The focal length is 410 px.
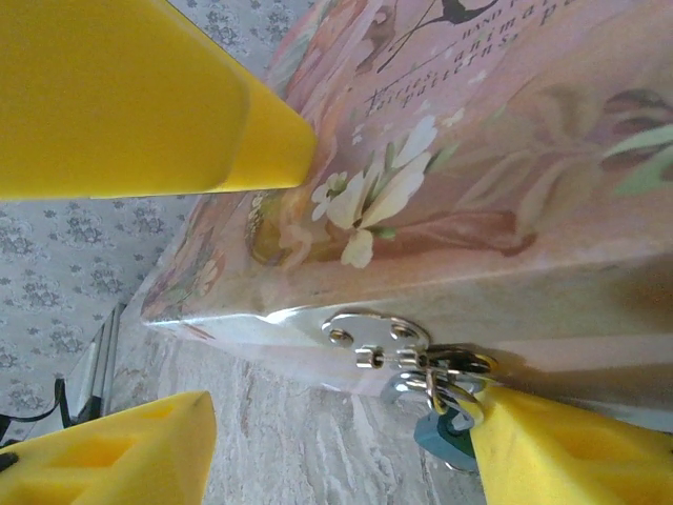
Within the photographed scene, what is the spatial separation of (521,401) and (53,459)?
83 millimetres

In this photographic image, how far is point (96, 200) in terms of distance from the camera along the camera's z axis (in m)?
0.58

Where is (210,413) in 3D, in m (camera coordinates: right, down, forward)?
(-0.029, 0.037, 0.093)

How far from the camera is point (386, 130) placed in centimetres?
8.6

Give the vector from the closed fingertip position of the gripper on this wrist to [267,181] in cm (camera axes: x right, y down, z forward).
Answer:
(-1.9, -5.3, 1.0)

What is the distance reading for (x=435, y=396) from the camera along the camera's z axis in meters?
0.08

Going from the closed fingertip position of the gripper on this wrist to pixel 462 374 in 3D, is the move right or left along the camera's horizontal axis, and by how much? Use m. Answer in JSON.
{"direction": "right", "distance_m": 0.023}

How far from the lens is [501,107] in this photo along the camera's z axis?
0.06 meters

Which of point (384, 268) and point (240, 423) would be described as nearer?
point (384, 268)

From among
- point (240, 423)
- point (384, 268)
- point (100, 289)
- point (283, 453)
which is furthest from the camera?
point (100, 289)

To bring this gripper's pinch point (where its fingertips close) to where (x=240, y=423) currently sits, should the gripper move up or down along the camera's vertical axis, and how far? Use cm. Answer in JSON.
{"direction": "down", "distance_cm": 6.0}

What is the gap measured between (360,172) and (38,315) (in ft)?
2.28

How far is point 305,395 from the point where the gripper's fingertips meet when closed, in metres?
0.11

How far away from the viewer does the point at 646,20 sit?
0.165ft

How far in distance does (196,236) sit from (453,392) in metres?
0.11

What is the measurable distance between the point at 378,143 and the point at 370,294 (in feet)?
0.12

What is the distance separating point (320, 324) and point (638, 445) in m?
0.06

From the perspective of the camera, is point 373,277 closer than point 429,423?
Yes

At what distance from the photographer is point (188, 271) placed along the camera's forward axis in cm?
13.9

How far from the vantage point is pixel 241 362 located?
0.26m

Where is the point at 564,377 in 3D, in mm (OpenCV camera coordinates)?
(39, 22, 71)

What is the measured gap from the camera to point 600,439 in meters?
0.07

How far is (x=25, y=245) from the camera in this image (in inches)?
22.26

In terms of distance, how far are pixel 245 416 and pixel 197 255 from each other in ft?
0.41

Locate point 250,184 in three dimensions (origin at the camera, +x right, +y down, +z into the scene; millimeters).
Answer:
(-22, -17, 103)

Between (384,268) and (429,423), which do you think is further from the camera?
(429,423)

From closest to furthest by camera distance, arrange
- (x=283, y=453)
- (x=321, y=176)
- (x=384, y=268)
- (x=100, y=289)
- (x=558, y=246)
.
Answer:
(x=558, y=246) → (x=384, y=268) → (x=321, y=176) → (x=283, y=453) → (x=100, y=289)
